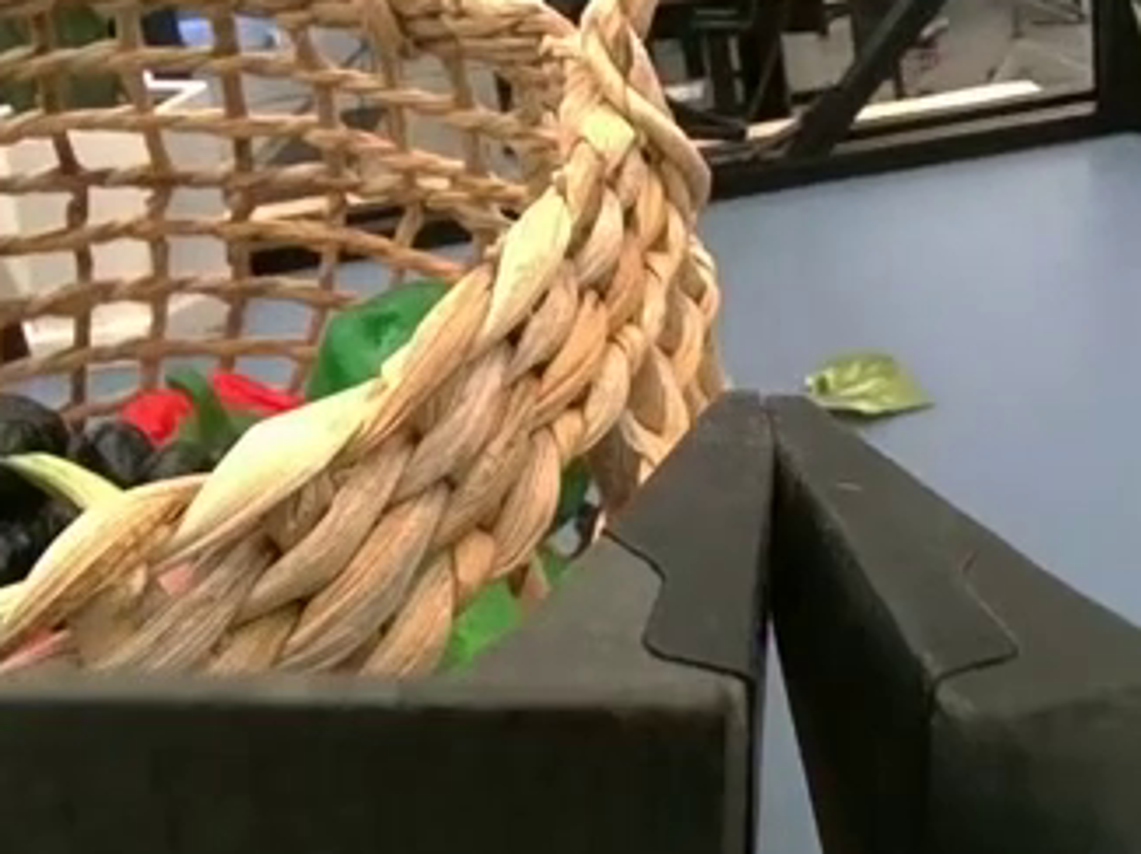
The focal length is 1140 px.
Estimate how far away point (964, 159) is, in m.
0.751
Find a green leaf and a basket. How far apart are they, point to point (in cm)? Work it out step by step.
Green leaf: pixel (862, 386), depth ≈ 47.0 cm
Basket: pixel (474, 124), depth ≈ 29.5 cm
Gap across the image ≈ 16.0 cm
Depth gap = 47.0 - 29.5 = 17.5 cm
Total distance = √(gap across the image² + depth gap²) = √(16.0² + 17.5²) = 23.7 cm
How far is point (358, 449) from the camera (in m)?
0.112
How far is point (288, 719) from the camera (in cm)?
3.5
